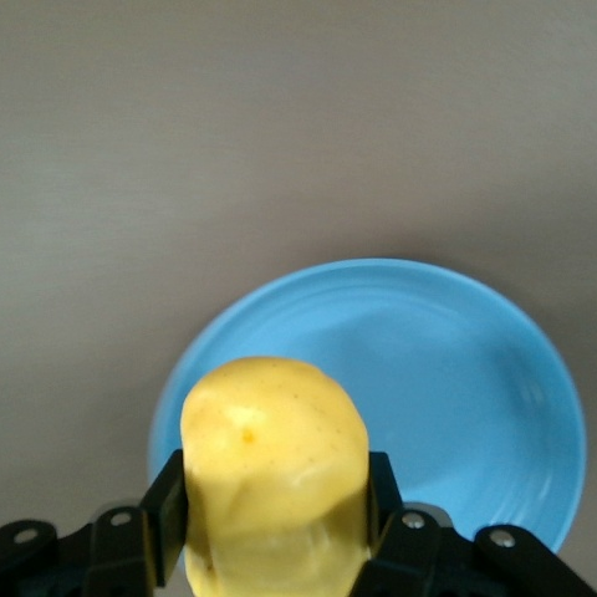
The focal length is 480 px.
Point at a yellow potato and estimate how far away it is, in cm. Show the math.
Pixel: (275, 435)
Opposite edges: (185, 476), (367, 476)
Span in pixels = 367 - 185 = 182 px
Real span ≈ 5.1 cm
Depth = focal length × real span / span in pixels = 480 × 5.1 / 182 = 13.5 cm
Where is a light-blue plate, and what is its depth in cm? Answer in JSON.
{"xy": [459, 386], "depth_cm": 23.0}
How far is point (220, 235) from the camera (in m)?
0.23
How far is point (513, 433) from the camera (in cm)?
23.1
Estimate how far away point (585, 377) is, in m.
0.24
